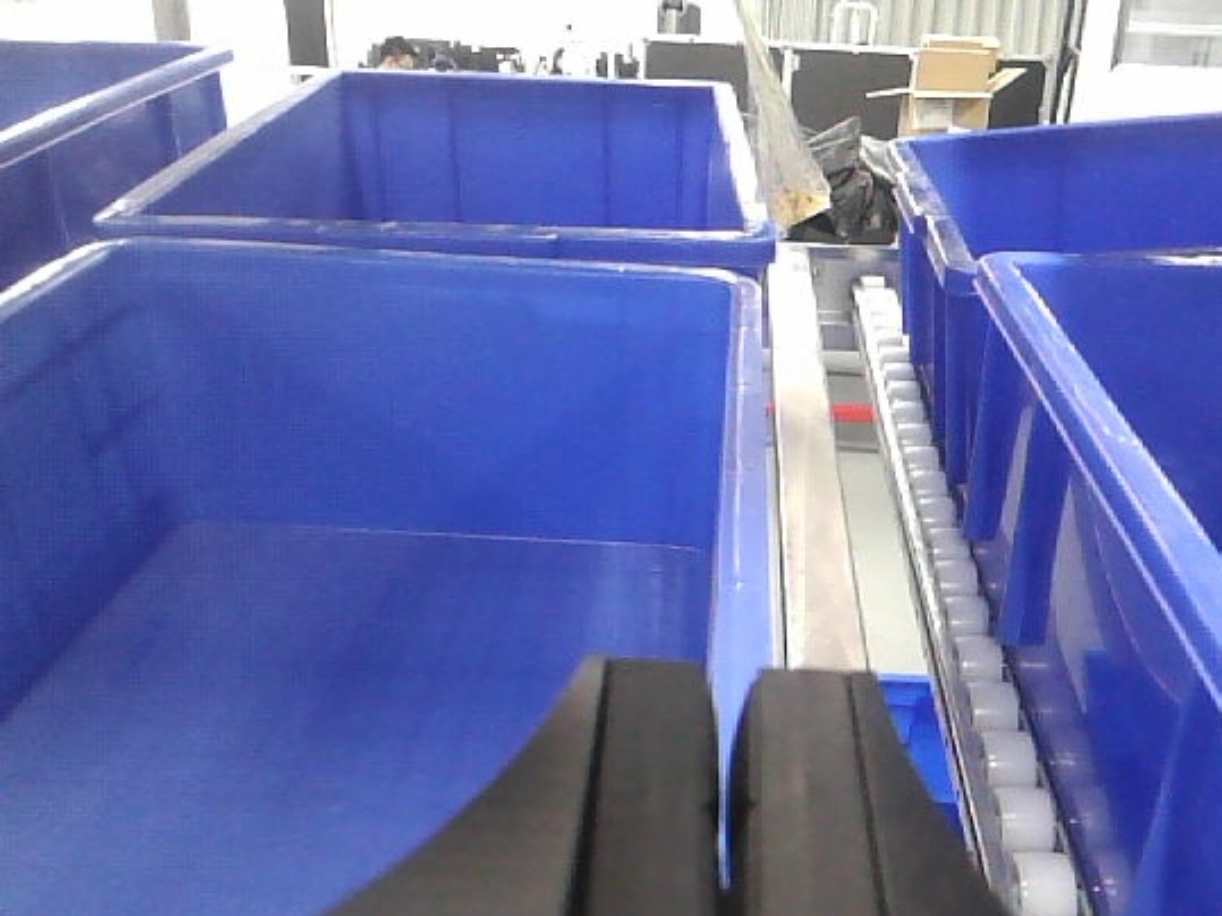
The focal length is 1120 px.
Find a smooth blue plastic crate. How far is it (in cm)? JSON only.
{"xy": [400, 159], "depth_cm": 99.9}
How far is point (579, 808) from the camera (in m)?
0.090
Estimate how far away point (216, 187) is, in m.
0.711
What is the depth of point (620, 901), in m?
0.084
